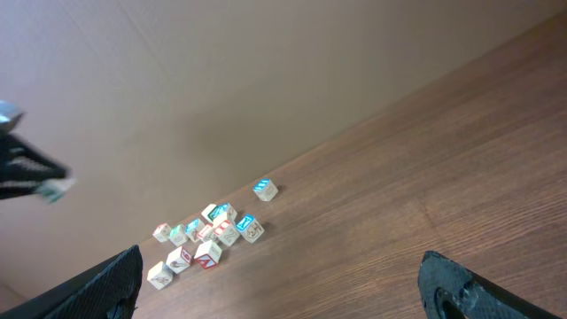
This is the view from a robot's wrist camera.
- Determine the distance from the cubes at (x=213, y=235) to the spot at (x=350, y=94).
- 381mm
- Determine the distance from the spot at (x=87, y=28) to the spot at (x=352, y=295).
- 632mm
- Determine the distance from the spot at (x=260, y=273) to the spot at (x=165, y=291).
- 209mm
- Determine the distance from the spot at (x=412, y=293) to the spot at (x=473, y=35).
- 506mm
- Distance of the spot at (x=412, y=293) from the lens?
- 256mm
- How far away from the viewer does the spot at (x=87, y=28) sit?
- 537mm
